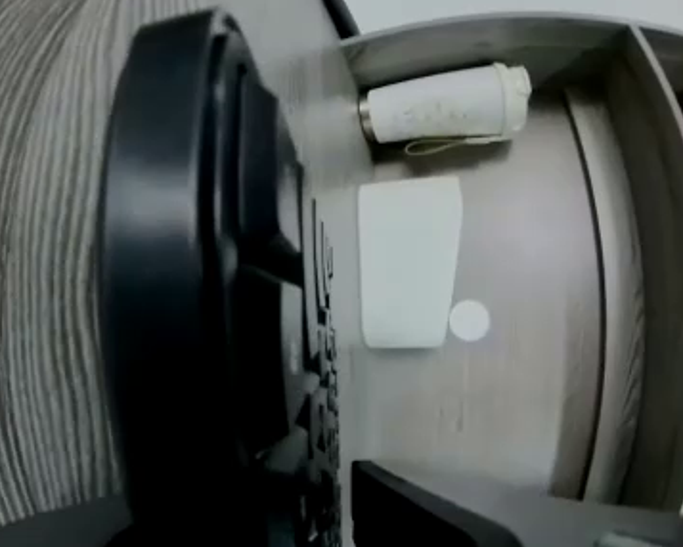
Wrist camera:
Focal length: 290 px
- the depth at pixel x=328, y=83? Roughly is fine. Tell me briefly.
- The depth of pixel x=328, y=83 is 24 centimeters.
- In this picture, how far from the camera is pixel x=395, y=398? Roughly is fine. Tell me briefly.
- From the lens, pixel x=395, y=398 is about 35 centimeters away.
- Is pixel x=463, y=152 or is pixel x=521, y=350 the farther one from the camera? Tell me briefly.
- Given pixel x=463, y=152 and pixel x=521, y=350, the farther one from the lens is pixel x=463, y=152.
- Compute the norm of the vector from pixel x=463, y=152 to pixel x=456, y=127. Roughly is fine. Tell me briefly.
- The vector from pixel x=463, y=152 to pixel x=456, y=127 has a length of 6 centimeters.
- Estimate the camera's range to pixel x=484, y=500. Roughly is fine. Tell me briefly.
- Pixel x=484, y=500 has a depth from the camera of 29 centimeters.
- In this picture, how far from the camera is pixel x=559, y=366? Roughly is fine. Tell me briefly.
- Pixel x=559, y=366 sits 29 centimeters from the camera.
- Give the 3D distance separating pixel x=521, y=350 and pixel x=559, y=366. Roughly is fine. Tell me briefly.
- As the crow flies, pixel x=521, y=350 to pixel x=559, y=366 is 5 centimeters.
